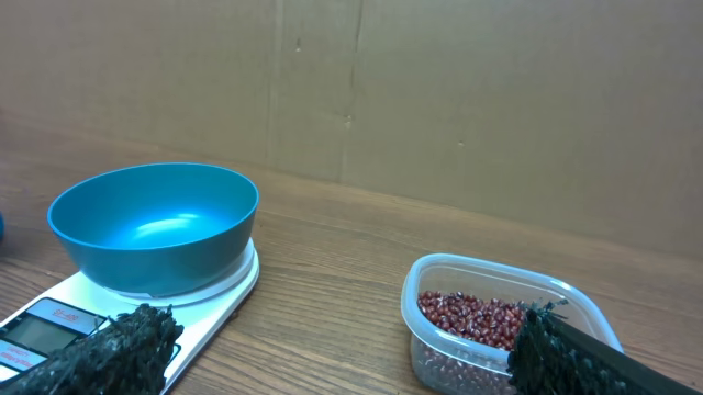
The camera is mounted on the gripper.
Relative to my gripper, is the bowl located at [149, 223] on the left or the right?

Left!

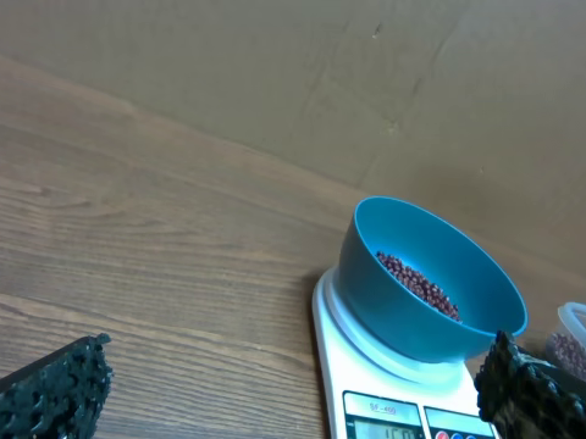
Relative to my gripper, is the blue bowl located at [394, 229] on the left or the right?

Right!

